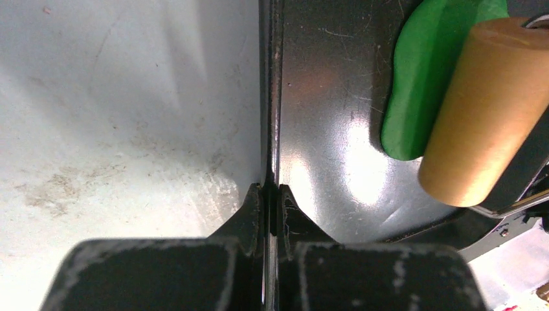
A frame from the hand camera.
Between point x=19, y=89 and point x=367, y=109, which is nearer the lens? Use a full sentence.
In the depth comparison of point x=367, y=109 and point x=19, y=89, the closer one is point x=19, y=89.
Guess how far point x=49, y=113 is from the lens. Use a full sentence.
Point x=49, y=113 lies at roughly 0.098 metres from the camera.
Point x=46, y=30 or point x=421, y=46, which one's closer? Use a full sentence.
Checking point x=421, y=46 against point x=46, y=30, the one with less depth is point x=46, y=30.
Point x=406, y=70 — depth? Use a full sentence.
The camera is separated from point x=406, y=70 by 0.141 metres.
